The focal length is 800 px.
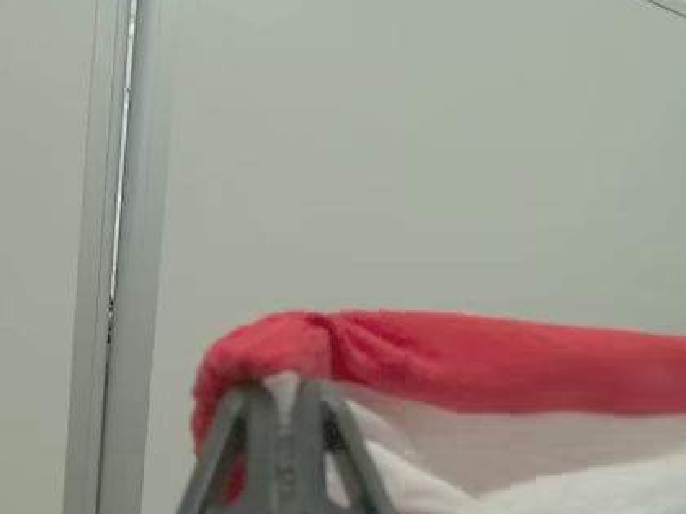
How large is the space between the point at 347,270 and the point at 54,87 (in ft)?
1.075

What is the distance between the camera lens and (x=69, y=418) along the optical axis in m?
0.661

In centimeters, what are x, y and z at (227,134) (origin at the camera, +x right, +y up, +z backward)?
(-10.4, 11.1, -74.9)

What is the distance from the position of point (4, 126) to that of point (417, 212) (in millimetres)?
427

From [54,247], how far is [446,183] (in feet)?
1.417

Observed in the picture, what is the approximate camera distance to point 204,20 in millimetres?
736

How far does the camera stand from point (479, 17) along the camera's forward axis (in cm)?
92.2

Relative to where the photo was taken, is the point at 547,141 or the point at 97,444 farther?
the point at 547,141

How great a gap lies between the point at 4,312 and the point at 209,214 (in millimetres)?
202

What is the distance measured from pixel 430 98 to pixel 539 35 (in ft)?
0.611

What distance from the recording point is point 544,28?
0.981 metres

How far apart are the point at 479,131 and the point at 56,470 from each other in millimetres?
576

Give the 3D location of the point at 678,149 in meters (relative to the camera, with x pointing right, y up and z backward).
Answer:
(0.460, 0.145, -1.139)

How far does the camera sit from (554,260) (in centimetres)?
100.1

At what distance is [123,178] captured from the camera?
27.42 inches

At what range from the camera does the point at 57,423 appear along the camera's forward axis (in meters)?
0.655

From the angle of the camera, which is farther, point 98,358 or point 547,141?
point 547,141

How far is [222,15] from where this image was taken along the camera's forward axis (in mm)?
746

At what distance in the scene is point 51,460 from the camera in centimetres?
65.0

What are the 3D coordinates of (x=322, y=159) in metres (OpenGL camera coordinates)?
(-0.019, 0.095, -0.808)
